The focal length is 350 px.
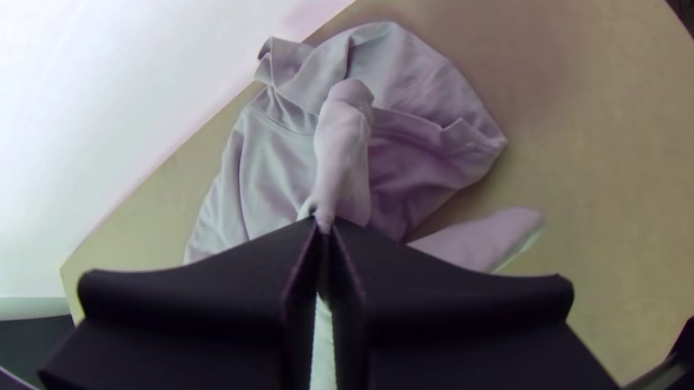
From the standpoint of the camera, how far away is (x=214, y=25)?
313 mm

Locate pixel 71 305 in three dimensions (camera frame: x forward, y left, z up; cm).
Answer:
(64.0, 66.4, -31.5)

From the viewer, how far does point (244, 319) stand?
0.128 feet

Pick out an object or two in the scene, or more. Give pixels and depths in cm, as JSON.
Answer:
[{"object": "shirt", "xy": [418, 75], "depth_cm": 30.2}]

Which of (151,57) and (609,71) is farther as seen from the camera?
(151,57)

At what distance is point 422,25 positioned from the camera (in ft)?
1.001

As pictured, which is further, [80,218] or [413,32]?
[80,218]

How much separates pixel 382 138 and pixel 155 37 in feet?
0.810

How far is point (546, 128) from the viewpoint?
263 mm

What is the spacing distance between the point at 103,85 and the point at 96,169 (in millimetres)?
180

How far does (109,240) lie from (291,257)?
0.632 m

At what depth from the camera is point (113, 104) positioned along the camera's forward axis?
335 millimetres

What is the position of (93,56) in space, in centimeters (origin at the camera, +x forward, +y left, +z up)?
(26.1, 25.4, 12.8)

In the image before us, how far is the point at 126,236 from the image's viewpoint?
1.653 feet

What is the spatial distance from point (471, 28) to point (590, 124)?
0.468 ft

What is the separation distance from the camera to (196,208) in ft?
1.404

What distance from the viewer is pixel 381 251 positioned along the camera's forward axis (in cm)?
7.2

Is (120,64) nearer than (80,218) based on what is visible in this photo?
Yes
